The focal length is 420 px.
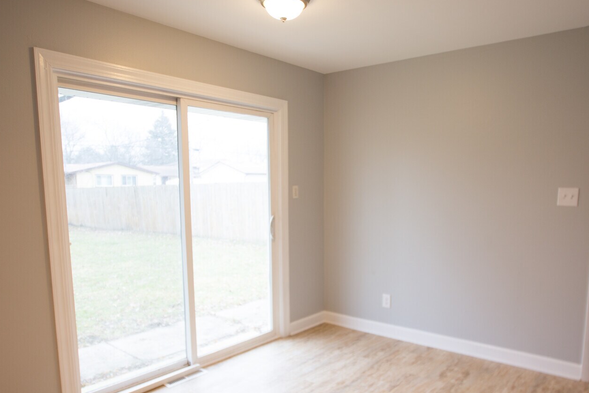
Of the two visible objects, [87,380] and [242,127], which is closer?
[87,380]

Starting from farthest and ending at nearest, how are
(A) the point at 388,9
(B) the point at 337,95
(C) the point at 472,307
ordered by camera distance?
(B) the point at 337,95 → (C) the point at 472,307 → (A) the point at 388,9

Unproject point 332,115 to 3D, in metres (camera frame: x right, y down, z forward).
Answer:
(0.38, -0.77, 4.17)

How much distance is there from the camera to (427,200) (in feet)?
11.7

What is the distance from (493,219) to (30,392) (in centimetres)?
332

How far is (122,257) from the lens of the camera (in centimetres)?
278

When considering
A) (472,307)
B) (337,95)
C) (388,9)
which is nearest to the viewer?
(388,9)

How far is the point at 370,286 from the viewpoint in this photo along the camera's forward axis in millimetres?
3936

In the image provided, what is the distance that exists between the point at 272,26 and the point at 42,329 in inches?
92.1

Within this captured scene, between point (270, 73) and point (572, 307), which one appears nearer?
point (572, 307)

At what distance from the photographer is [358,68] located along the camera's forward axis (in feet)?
13.0

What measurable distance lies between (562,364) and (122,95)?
3614 millimetres

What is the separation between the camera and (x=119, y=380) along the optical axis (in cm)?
277

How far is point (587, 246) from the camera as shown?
2856 millimetres

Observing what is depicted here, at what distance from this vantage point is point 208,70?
3.17 meters

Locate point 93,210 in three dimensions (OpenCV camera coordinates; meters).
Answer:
(-1.25, 0.10, 2.64)

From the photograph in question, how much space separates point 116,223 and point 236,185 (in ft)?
3.51

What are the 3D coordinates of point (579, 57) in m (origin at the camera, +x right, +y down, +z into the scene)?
(1.96, -0.94, 2.90)

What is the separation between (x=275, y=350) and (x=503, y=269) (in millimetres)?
1988

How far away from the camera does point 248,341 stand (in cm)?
352

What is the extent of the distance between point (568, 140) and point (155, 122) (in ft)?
9.48

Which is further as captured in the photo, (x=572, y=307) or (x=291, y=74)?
(x=291, y=74)

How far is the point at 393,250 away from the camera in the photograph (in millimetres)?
3771
